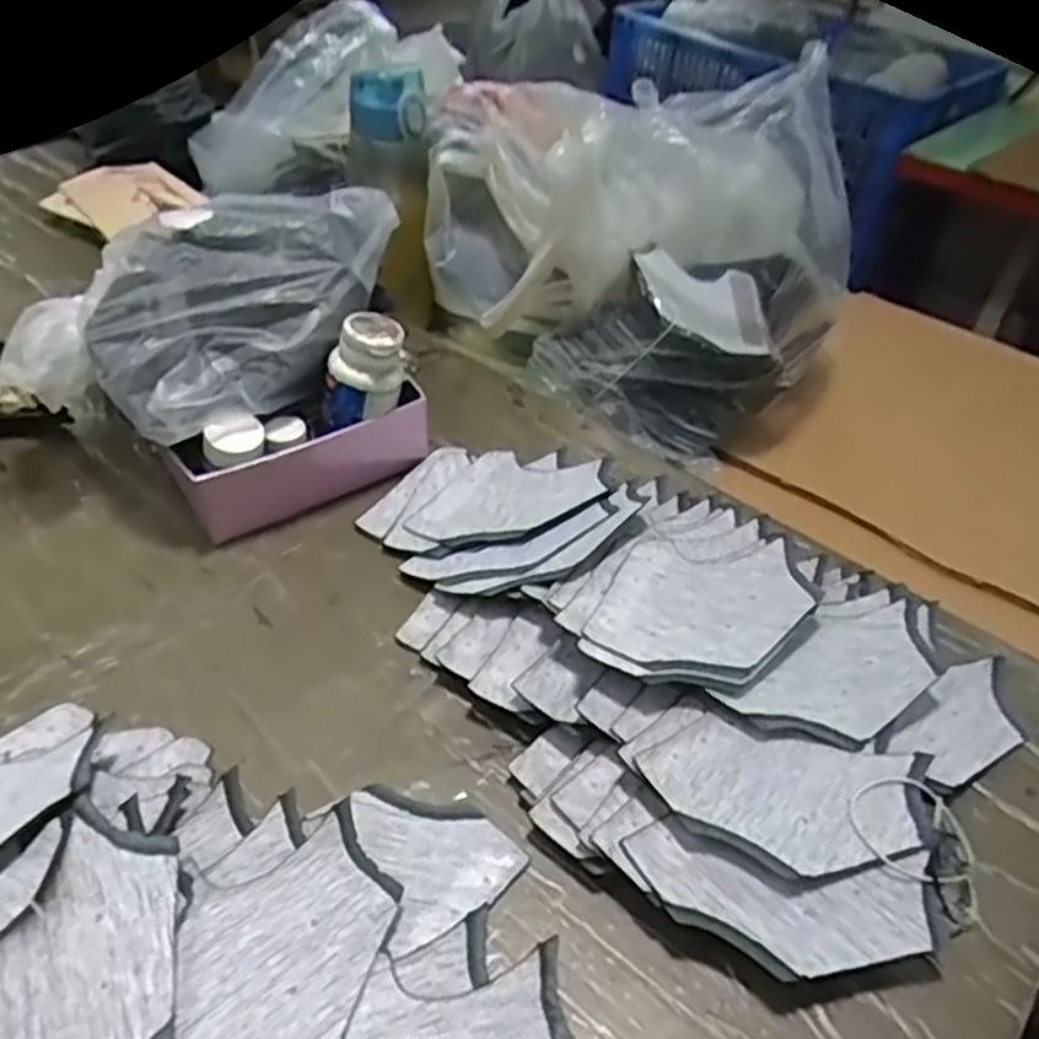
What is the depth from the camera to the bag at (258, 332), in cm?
57.2
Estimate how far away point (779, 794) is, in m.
0.420
